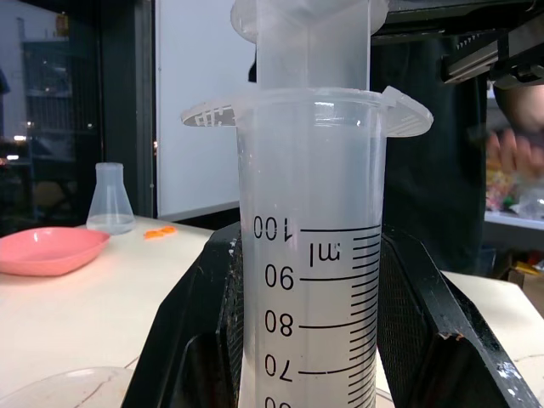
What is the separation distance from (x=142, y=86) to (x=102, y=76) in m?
0.173

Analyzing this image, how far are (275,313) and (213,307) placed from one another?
17 millimetres

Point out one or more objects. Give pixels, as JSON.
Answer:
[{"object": "pink dish", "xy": [47, 249]}, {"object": "clear flask", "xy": [110, 199]}]

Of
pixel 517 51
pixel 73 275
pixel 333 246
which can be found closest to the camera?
pixel 333 246

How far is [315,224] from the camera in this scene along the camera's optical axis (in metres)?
0.070

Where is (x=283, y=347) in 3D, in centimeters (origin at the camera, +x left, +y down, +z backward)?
(-0.3, 3.1, -7.4)

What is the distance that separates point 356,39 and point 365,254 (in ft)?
0.156

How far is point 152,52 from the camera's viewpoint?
102.7 cm

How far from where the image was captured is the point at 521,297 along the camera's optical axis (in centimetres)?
53.5

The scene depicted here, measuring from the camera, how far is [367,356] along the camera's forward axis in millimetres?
79

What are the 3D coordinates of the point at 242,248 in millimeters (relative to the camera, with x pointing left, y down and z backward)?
(7, 10, -81)

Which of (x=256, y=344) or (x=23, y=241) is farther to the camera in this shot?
(x=23, y=241)

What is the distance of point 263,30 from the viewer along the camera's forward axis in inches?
2.97

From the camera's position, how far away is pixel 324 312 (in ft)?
0.235

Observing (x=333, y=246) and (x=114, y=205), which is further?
(x=114, y=205)

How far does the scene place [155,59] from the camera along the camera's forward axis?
1.036m

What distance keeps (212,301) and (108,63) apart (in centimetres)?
120.8

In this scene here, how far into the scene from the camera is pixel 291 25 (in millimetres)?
73
